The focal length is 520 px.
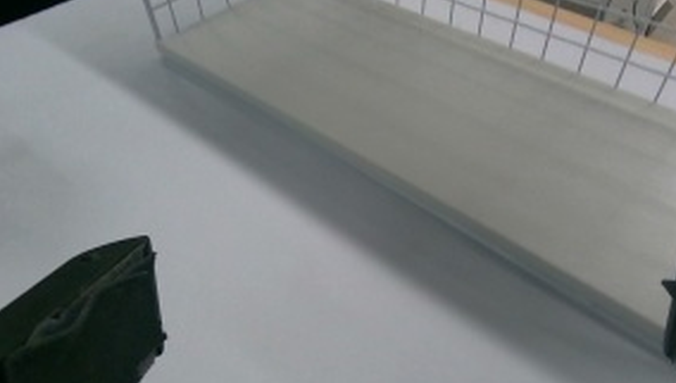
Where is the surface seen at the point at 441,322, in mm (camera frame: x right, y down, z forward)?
(47, 60, 230)

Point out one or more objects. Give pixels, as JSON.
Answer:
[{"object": "wire rack", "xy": [529, 117]}]

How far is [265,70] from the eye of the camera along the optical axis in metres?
0.355

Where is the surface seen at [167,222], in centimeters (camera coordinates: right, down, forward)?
(-9.2, 1.7, 28.5)

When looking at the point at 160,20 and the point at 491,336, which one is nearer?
the point at 491,336

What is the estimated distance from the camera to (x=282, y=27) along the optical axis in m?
0.396

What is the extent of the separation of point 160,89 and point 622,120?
0.994ft

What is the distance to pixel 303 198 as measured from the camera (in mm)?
290

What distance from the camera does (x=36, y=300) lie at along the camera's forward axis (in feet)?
0.230

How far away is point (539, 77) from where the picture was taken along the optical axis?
0.335 m

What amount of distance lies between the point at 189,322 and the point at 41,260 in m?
0.093

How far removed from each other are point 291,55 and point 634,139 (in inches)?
8.86

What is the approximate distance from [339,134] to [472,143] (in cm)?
7.6

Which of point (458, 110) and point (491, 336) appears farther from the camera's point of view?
point (458, 110)

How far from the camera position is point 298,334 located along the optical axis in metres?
0.231

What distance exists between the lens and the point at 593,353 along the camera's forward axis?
0.701ft

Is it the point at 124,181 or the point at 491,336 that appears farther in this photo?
the point at 124,181

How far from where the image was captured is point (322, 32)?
388 millimetres
